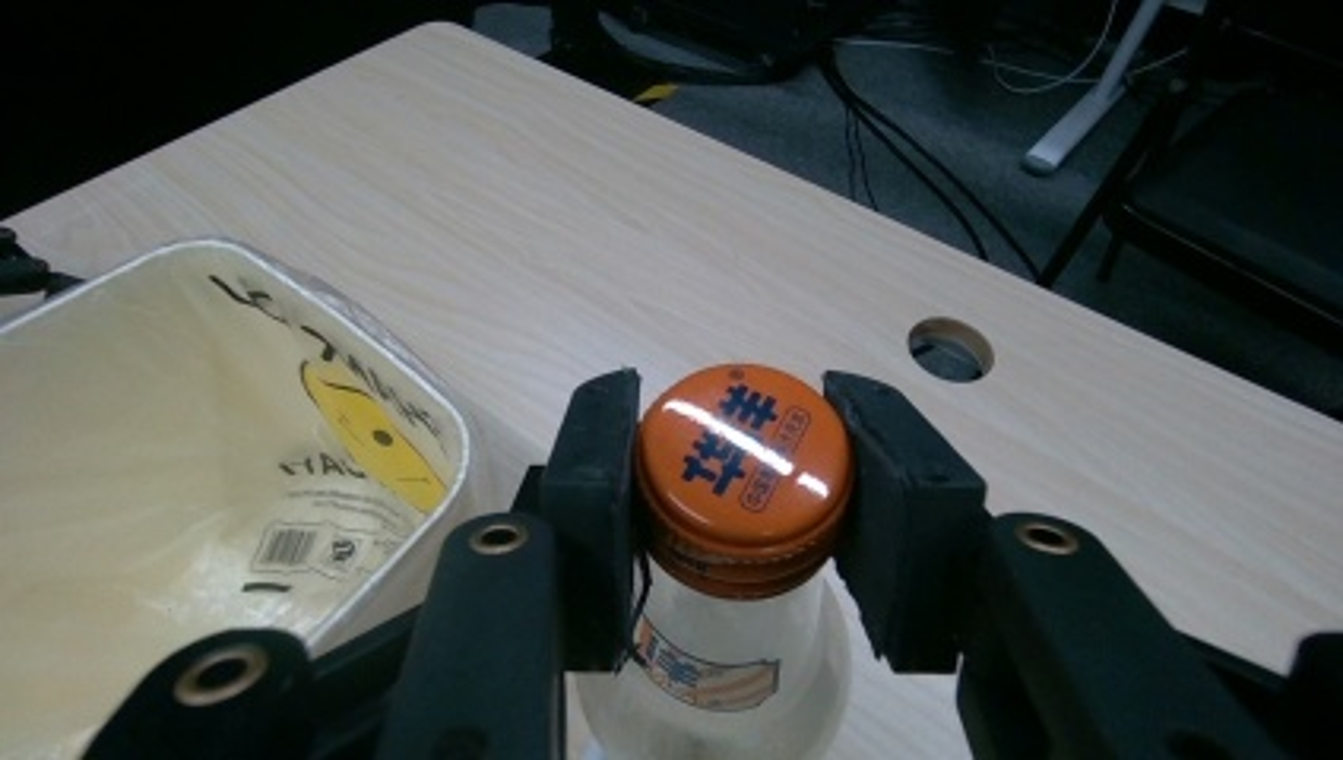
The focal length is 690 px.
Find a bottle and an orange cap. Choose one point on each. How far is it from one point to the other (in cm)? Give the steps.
Bottle: at (730, 688), depth ≈ 9.9 cm
Orange cap: at (742, 438), depth ≈ 8.7 cm
Offset in the image plane ≈ 3.7 cm
Depth offset = 9.9 − 8.7 = 1.2 cm
Total distance = √(offset in the image plane² + depth offset²) = √(3.7² + 1.2²) = 3.9 cm
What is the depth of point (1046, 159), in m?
1.479
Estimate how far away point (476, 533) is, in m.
0.070
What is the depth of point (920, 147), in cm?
156.4
